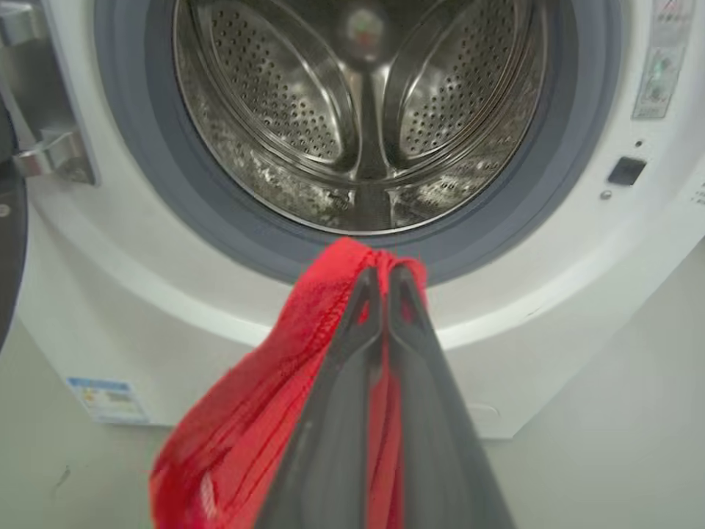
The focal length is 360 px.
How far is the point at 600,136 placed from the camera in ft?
0.812

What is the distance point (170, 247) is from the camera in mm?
334

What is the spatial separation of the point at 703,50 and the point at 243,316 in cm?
43.2

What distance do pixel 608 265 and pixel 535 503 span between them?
415 mm

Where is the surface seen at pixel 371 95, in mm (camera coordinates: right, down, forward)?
(32, -284, 601)

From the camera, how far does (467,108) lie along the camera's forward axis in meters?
0.613

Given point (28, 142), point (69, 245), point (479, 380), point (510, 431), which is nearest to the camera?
point (28, 142)

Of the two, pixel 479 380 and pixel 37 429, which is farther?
pixel 37 429

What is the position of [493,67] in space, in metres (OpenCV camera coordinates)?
(0.231, -0.328, 0.568)

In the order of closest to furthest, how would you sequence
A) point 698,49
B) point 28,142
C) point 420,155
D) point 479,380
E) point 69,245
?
point 698,49, point 28,142, point 69,245, point 479,380, point 420,155

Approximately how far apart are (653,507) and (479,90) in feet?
2.409

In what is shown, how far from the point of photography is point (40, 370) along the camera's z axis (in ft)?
1.926

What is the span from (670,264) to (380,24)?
1.638 feet

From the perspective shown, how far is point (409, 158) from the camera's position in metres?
0.678

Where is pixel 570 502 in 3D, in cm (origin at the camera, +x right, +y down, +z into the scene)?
(32.9, 36.2, 51.5)

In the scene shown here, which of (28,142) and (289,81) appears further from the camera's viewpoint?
(289,81)

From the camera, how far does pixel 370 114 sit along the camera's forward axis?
624 mm

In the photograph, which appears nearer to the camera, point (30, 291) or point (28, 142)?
point (28, 142)

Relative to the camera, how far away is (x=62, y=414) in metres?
0.553

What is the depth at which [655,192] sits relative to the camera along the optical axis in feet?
0.857

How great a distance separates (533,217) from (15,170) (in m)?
0.367

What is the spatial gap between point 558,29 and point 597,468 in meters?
0.652

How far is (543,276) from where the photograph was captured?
337 millimetres
